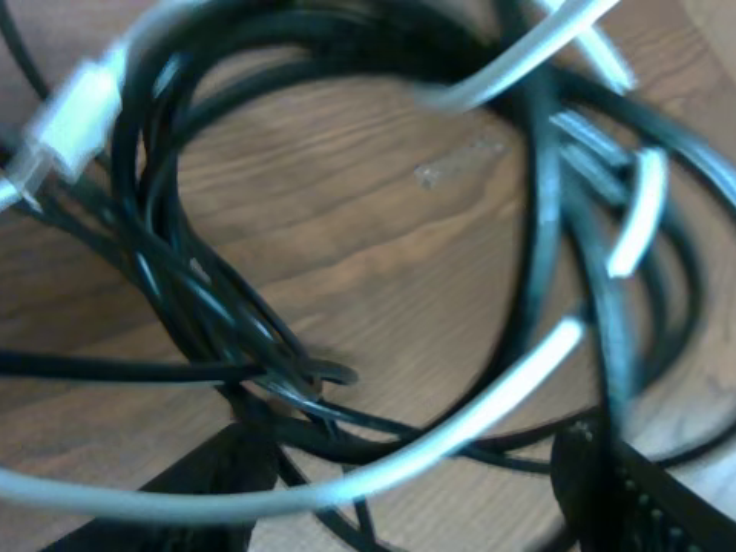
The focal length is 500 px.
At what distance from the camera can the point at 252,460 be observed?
0.090m

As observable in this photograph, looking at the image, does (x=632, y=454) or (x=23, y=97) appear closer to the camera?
(x=632, y=454)

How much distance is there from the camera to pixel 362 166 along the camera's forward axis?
0.928 ft

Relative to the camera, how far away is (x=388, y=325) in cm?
25.4

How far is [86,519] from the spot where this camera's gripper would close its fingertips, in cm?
14.3

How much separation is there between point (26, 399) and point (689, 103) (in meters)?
0.605

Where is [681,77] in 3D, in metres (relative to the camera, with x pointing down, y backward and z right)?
(-0.220, -0.514, 0.346)

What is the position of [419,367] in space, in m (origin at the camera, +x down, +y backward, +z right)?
(0.046, -0.252, 0.027)

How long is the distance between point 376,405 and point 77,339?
0.125 metres

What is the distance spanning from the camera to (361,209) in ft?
0.894

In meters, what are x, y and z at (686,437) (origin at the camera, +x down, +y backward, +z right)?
(0.110, -0.316, 0.216)

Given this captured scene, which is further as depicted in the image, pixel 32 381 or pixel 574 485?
pixel 32 381

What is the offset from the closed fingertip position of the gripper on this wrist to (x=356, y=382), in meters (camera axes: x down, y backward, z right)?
(0.016, -0.141, -0.014)

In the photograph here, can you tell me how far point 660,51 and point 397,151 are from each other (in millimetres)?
409

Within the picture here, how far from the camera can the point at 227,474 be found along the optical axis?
82 mm

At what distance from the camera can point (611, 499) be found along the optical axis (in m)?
0.075

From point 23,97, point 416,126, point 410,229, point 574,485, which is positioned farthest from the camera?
point 416,126

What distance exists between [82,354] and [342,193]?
0.140m

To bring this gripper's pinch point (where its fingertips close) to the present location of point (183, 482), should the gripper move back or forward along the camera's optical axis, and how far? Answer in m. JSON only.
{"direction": "back", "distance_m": 0.022}

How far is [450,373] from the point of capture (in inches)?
10.16

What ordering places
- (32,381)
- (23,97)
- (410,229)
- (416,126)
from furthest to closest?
1. (416,126)
2. (410,229)
3. (23,97)
4. (32,381)

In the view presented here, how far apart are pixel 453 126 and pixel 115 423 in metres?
0.253

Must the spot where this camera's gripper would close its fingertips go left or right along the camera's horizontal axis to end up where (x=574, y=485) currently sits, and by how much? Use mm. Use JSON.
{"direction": "right", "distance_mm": 27}

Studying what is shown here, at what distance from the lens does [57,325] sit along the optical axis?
7.72 inches

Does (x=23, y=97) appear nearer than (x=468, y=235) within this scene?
Yes

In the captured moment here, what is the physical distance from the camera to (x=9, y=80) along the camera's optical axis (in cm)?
22.2

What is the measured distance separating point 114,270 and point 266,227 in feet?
0.219
